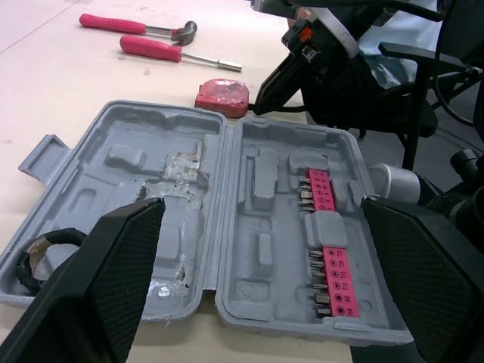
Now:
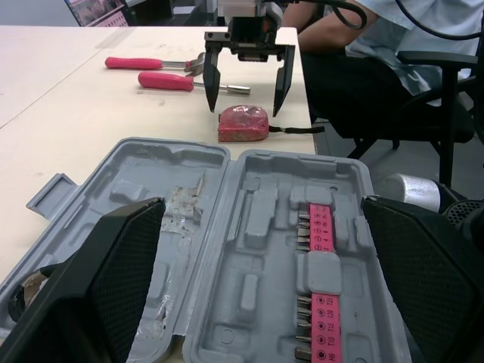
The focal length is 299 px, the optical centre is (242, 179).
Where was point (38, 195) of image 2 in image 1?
[31, 157]
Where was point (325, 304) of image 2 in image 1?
[336, 256]
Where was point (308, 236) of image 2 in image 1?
[312, 198]
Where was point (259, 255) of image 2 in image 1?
[265, 216]
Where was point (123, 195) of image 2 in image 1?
[122, 159]
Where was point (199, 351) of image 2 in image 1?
[231, 302]
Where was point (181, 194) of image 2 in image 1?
[181, 159]
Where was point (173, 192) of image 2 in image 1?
[172, 157]
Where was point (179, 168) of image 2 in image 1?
[172, 134]
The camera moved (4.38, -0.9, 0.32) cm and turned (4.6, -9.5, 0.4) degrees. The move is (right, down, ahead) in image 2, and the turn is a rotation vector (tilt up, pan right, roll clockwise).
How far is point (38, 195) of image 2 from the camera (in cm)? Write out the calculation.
Same point in image 1: (31, 157)
Lens distortion: small
With the camera's turn undone = (31, 157) rotated by (-4.6, 9.5, -0.4) degrees = (98, 183)
Shift in x = 98 − 38 = 60 px
Pixels from centre = 98 − 242 = -144 px
Depth = (focal length × move right − pixels from centre × move ahead) ÷ shift = (299 × 4.38 − (-144) × 0.32) ÷ 60 = (1309.62 − (-46.08)) ÷ 60 = 1355.7 ÷ 60 = 22.6 cm
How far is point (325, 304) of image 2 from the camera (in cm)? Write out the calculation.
Same point in image 1: (336, 256)
Lens distortion: small
With the camera's turn undone = (336, 256) rotated by (-4.6, 9.5, -0.4) degrees = (398, 288)
Shift in x = 398 − 325 = 73 px
Pixels from centre = 398 − 242 = 156 px
Depth = (focal length × move right − pixels from centre × move ahead) ÷ shift = (299 × 4.38 − 156 × 0.32) ÷ 73 = (1309.62 − 49.92) ÷ 73 = 1259.7 ÷ 73 = 17.3 cm
